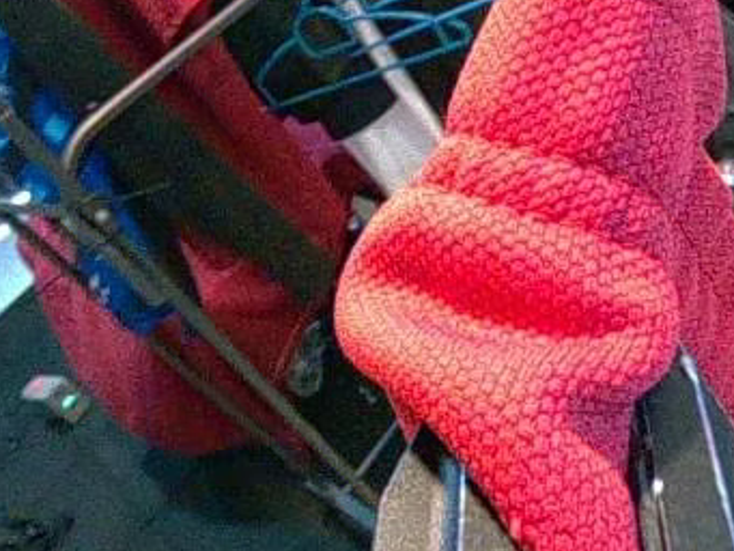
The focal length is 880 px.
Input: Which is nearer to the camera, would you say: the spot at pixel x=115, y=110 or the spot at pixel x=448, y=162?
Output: the spot at pixel x=448, y=162
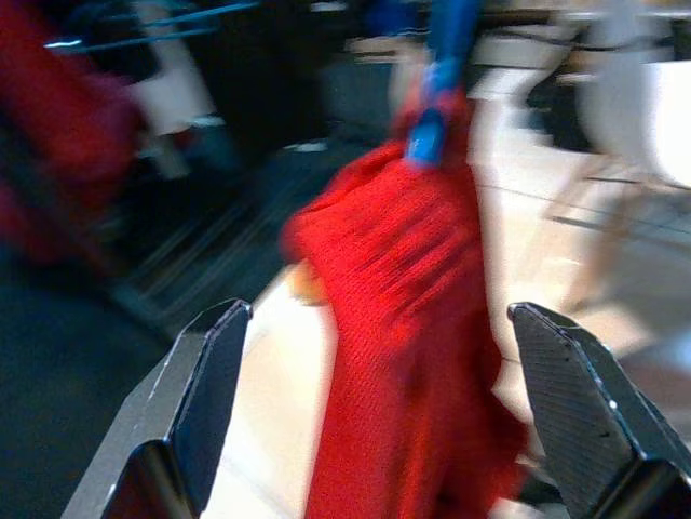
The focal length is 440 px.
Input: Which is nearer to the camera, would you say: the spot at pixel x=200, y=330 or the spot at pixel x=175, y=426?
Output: the spot at pixel x=175, y=426
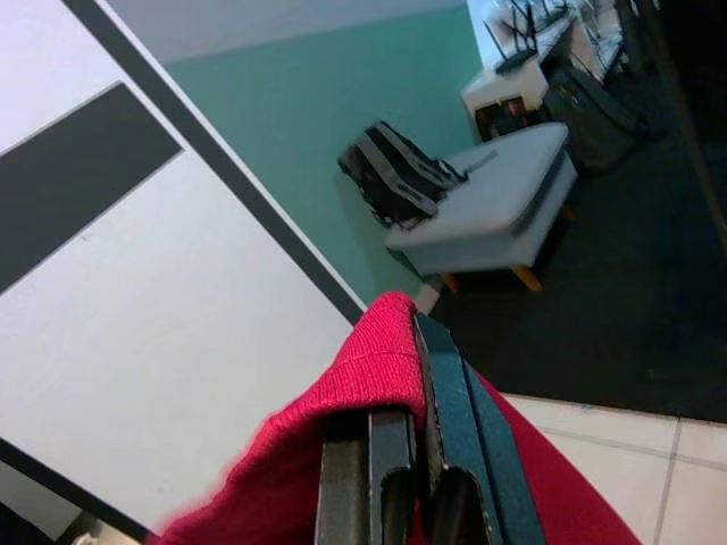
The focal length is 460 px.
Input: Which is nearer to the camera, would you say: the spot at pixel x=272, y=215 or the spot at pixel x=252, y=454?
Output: the spot at pixel x=252, y=454
